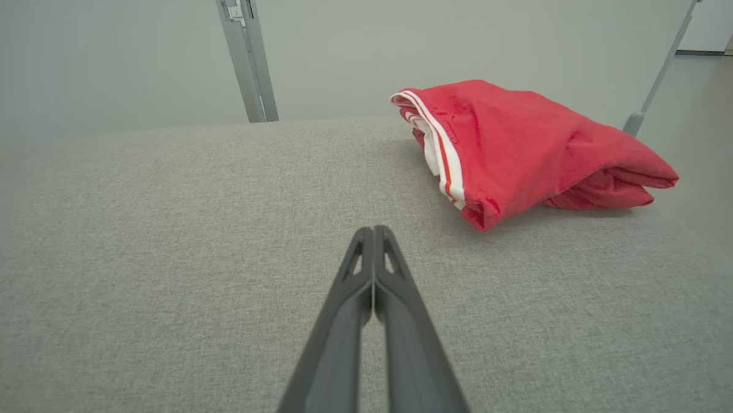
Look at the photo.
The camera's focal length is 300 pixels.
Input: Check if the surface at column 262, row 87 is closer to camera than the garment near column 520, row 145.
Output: No.
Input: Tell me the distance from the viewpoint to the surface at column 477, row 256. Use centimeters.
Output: In camera coordinates, the surface at column 477, row 256 has a depth of 21.6 centimeters.
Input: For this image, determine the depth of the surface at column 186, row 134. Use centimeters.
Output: The surface at column 186, row 134 appears at a camera distance of 38.1 centimeters.
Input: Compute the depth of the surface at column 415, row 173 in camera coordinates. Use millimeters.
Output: Measured from the camera, the surface at column 415, row 173 is 297 millimeters away.
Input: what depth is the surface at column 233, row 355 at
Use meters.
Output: In this image, the depth of the surface at column 233, row 355 is roughly 0.167 meters.
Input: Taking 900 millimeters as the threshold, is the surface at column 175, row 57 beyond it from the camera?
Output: No.
